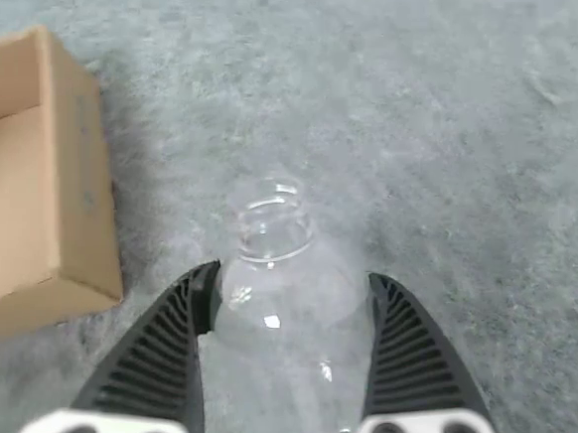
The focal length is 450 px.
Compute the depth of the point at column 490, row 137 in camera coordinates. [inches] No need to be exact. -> I'd estimate 10 inches.
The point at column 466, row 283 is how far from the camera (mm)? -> 226 millimeters, roughly.
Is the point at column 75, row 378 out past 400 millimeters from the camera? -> No
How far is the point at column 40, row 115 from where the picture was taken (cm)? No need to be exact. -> Maybe 32 centimeters.
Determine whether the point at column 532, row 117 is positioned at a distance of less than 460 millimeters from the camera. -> Yes
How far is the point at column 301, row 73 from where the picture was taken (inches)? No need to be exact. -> Estimated at 12 inches.
